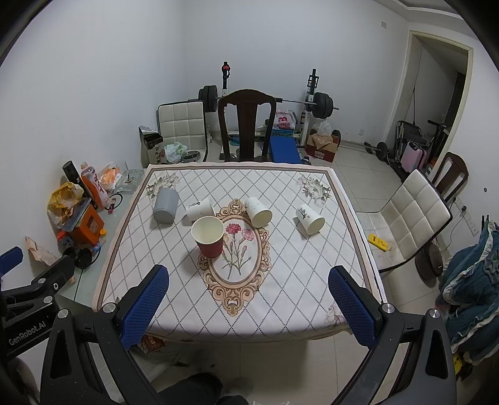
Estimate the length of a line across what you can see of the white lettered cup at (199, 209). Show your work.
Physical size ≈ 8.9 cm
Edge pixels: (186, 213), (212, 206)
Size in pixels = √((212 - 186)² + (213 - 206)²) = 27 px
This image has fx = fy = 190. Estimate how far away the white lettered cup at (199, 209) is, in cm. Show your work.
Distance = focal length × physical size / size in pixels = 190 × 8.9 / 27 = 62.6 cm
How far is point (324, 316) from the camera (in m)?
0.437
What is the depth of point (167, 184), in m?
0.763
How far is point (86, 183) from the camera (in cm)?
55.3
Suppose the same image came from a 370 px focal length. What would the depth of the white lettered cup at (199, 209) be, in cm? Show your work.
Distance = focal length × physical size / size in pixels = 370 × 8.9 / 27 = 122.0 cm
